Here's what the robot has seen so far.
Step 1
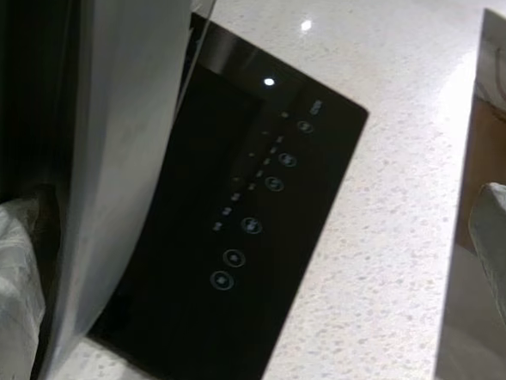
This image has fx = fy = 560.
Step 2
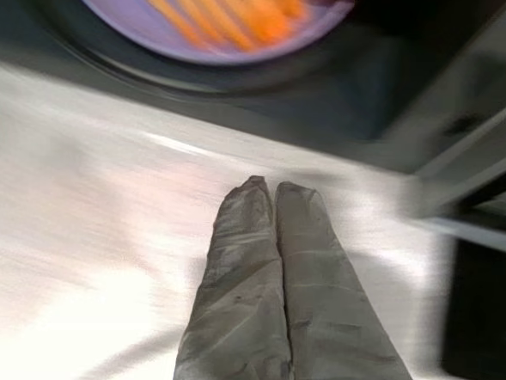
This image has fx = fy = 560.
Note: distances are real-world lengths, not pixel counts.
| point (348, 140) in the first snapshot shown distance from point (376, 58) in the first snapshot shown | 15.0 centimetres |
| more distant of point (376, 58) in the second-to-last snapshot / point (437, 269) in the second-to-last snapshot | point (376, 58) in the second-to-last snapshot |
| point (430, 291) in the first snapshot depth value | 38.7 centimetres |
